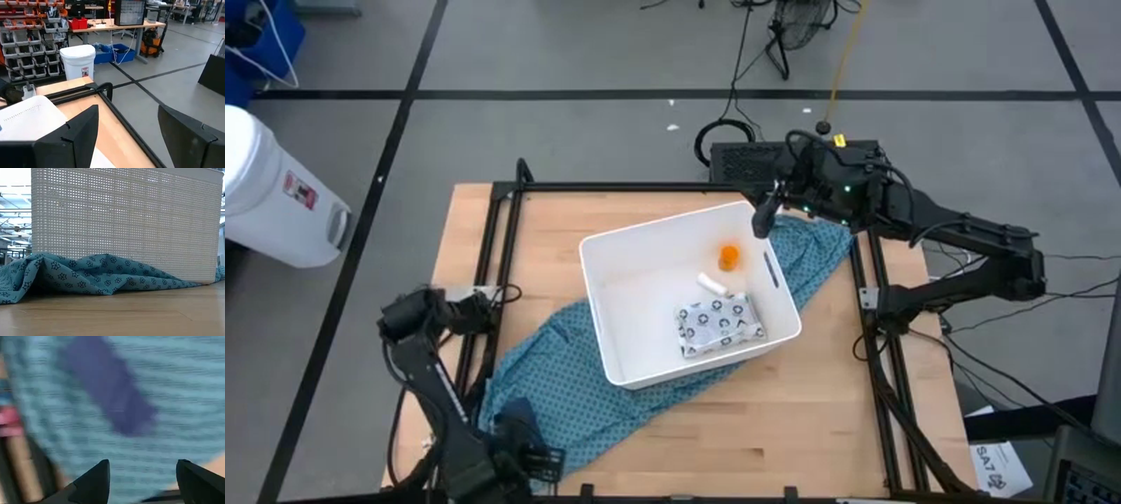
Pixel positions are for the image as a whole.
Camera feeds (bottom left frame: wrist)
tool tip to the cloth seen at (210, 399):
12.2 centimetres
